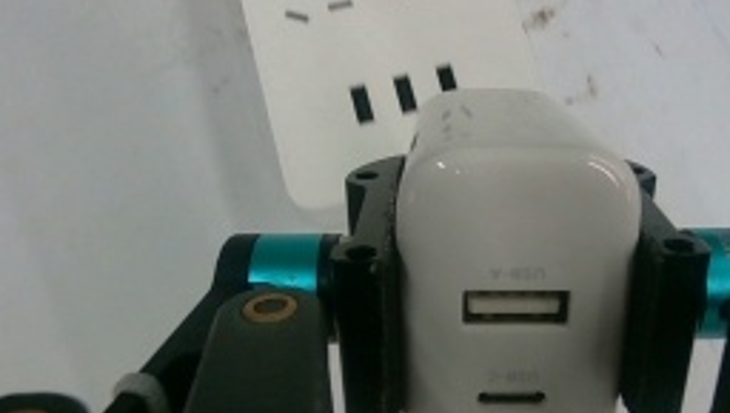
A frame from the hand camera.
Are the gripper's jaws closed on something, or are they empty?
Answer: The jaws are closed around an object, gripping it from both sides.
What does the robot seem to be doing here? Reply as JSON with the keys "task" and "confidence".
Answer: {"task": "holding a white USB charger over a white power strip or socket panel, likely to plug it in", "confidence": "medium"}
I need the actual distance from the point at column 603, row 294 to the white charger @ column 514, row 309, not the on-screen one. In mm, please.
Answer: Around 12 mm
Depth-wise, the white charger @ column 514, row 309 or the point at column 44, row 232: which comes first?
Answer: The white charger @ column 514, row 309
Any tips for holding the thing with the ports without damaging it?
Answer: Grip it firmly by its smooth sides, without squeezing too hard, and keep the ports clear.
